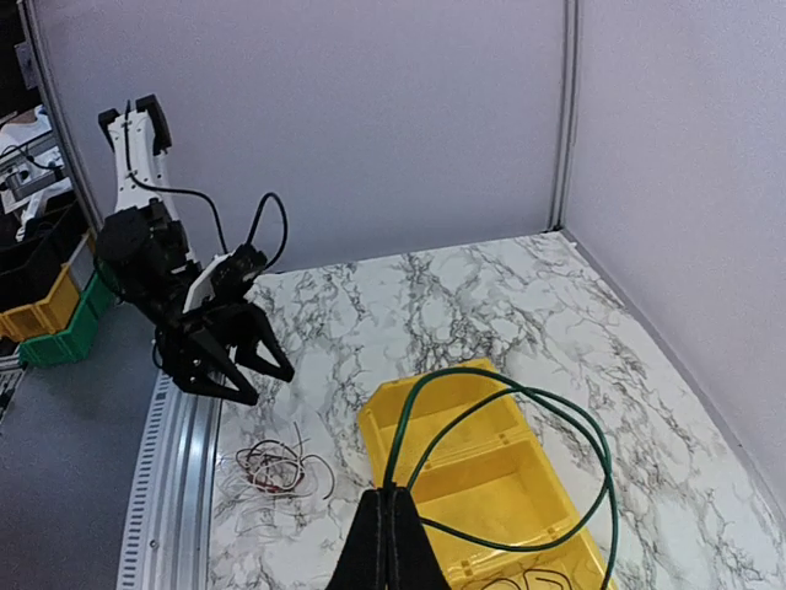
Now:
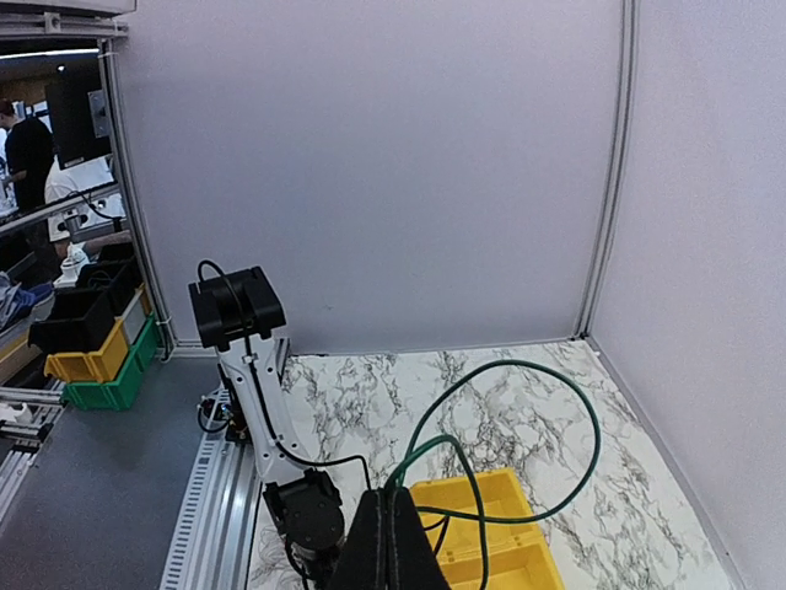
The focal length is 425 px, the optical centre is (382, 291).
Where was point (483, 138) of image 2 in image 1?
[423, 23]
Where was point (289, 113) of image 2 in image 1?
[215, 22]
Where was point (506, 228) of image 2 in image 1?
[459, 115]
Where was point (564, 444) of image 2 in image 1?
[547, 335]
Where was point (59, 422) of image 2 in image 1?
[20, 385]
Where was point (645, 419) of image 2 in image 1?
[633, 306]
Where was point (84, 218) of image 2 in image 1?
[24, 173]
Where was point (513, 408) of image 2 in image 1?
[488, 303]
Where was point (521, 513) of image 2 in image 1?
[507, 412]
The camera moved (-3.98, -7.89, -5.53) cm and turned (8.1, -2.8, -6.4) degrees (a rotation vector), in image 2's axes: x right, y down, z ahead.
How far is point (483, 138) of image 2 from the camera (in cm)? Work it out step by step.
In image 1: (423, 23)
Lens distortion: too large to triangulate
Depth ~ 77.9 cm
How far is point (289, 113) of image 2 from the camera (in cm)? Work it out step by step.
In image 1: (215, 22)
Lens distortion: too large to triangulate
Depth ~ 73.7 cm
